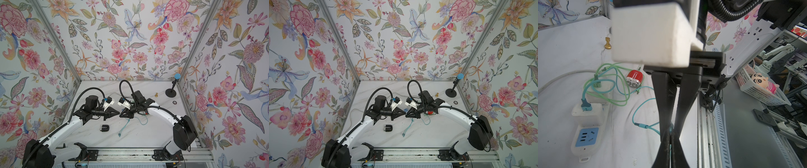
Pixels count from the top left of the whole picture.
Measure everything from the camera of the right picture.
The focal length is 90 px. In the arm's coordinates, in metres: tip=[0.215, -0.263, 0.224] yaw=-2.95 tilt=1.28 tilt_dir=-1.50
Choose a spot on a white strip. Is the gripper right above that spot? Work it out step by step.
White strip: pixel (586, 151)
Where the gripper would land: (640, 163)
Error right in the picture ≈ -0.118 m
Error up in the picture ≈ 0.013 m
Picture right, in the arm's axes = (cos(yaw), sin(yaw)) = (cos(-2.95), sin(-2.95)) = (-0.982, -0.190)
Picture up, in the arm's axes = (-sin(yaw), cos(yaw)) = (0.190, -0.982)
Move = error right × picture right + error up × picture up = -0.118 × (-0.982, -0.190) + 0.013 × (0.190, -0.982) = (0.118, 0.010) m
Goal = tip + move = (0.215, -0.263) + (0.118, 0.010) = (0.333, -0.253) m
Length of the move = √(0.118² + 0.010²) = 0.118 m
Lined up (within 0.02 m)? 0.118 ≥ 0.02, so no
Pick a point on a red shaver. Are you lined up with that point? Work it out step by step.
Red shaver: pixel (633, 77)
Where the gripper would land: (640, 163)
Error right in the picture ≈ -0.080 m
Error up in the picture ≈ 0.229 m
Picture right, in the arm's axes = (cos(yaw), sin(yaw)) = (cos(-2.95), sin(-2.95)) = (-0.982, -0.190)
Picture up, in the arm's axes = (-sin(yaw), cos(yaw)) = (0.190, -0.982)
Move = error right × picture right + error up × picture up = -0.080 × (-0.982, -0.190) + 0.229 × (0.190, -0.982) = (0.122, -0.210) m
Goal = tip + move = (0.215, -0.263) + (0.122, -0.210) = (0.337, -0.473) m
Length of the move = √(0.122² + (-0.210)²) = 0.243 m
Lined up (within 0.02 m)? 0.243 ≥ 0.02, so no
